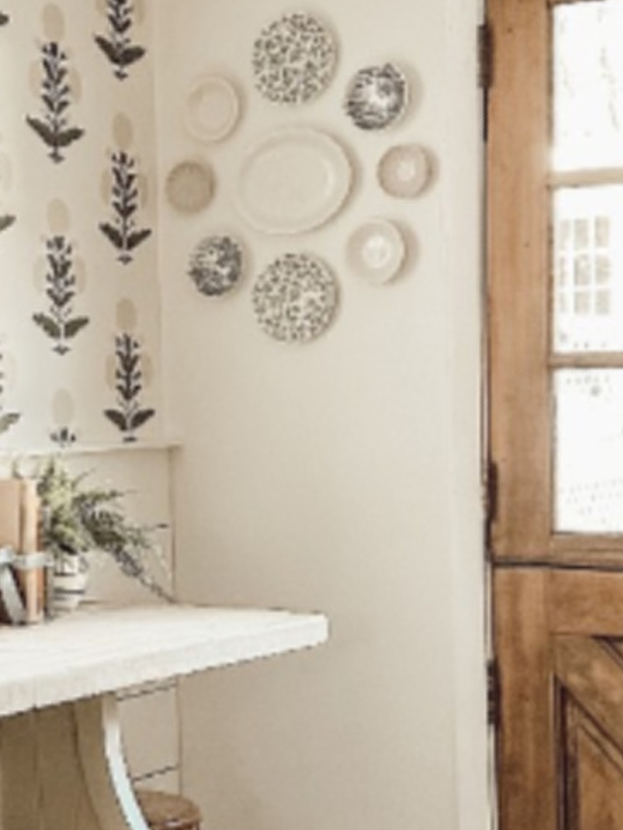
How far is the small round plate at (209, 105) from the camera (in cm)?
399.2
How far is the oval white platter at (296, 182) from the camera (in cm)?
388.5
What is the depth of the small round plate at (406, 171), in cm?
374.8
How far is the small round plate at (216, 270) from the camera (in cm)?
400.8
